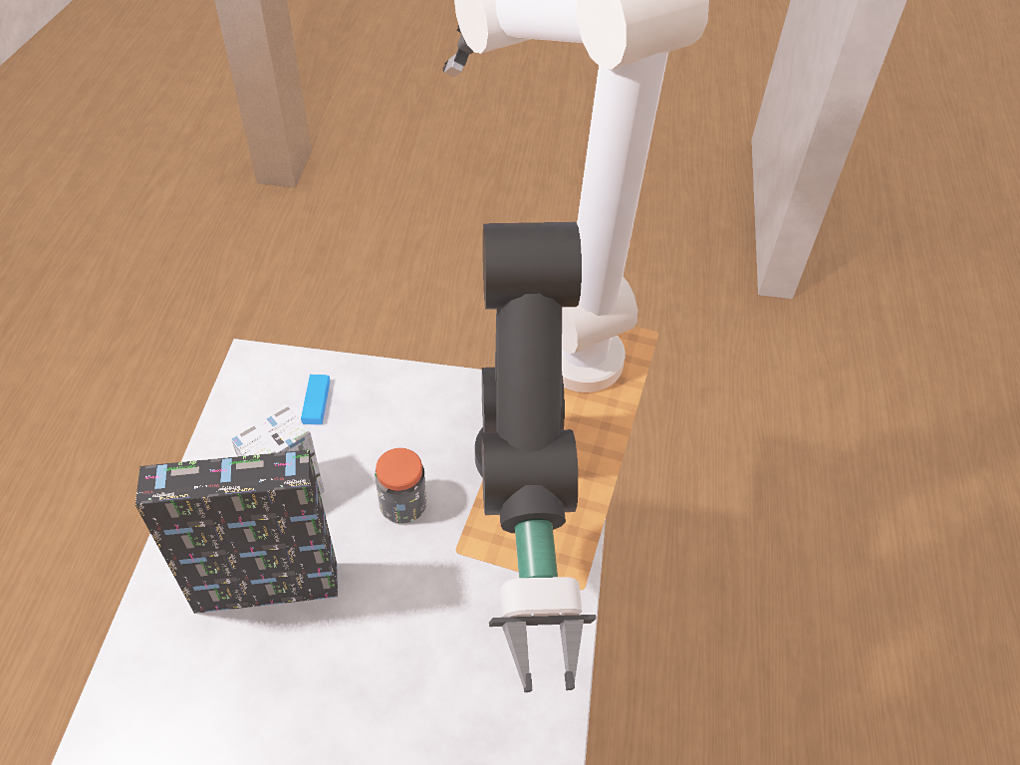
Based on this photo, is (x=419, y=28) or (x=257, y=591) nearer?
(x=257, y=591)

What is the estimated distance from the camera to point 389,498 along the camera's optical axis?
1.370 m

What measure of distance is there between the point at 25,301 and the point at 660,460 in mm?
2006

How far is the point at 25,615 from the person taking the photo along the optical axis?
2.265 meters

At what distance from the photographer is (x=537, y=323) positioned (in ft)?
3.748

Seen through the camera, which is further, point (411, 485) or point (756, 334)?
point (756, 334)

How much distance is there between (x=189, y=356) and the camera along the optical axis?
109.70 inches

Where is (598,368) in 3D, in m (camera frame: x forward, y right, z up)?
(1.586, 0.150, 0.025)

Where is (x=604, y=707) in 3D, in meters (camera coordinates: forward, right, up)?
(2.165, 0.218, -0.754)

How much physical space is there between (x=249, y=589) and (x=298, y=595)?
7.1 centimetres

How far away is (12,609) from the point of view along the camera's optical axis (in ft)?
7.458

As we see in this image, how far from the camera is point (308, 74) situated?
3.707 metres

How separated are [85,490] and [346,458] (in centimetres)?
132.6

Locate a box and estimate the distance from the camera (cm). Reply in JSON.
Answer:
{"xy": [240, 529], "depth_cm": 117.0}

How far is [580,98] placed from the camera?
366.0 centimetres

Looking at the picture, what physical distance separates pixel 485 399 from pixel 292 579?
365 millimetres

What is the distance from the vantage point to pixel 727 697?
2.189 meters

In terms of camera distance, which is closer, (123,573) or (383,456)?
(383,456)
